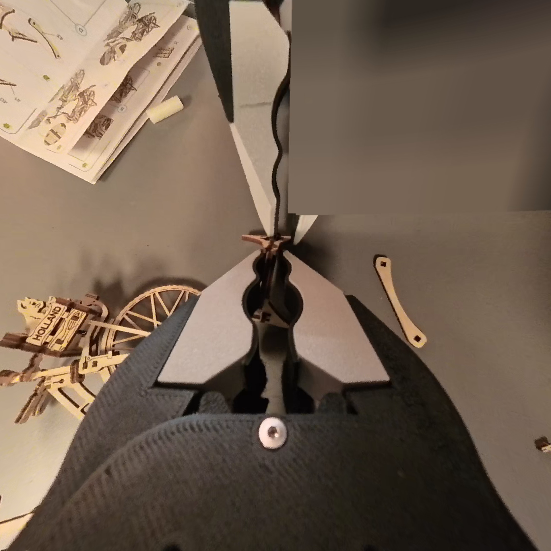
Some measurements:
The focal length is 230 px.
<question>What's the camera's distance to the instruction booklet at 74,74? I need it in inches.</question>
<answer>Around 7.6 in.</answer>
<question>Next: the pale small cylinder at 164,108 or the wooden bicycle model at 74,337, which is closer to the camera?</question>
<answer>It's the wooden bicycle model.</answer>
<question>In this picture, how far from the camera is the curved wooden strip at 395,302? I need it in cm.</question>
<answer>13.9 cm.</answer>
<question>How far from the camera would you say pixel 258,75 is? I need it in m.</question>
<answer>The depth is 0.100 m.</answer>
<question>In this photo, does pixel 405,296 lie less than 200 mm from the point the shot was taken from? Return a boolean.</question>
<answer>true</answer>
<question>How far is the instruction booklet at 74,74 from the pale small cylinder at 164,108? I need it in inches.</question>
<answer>Around 3.7 in.</answer>
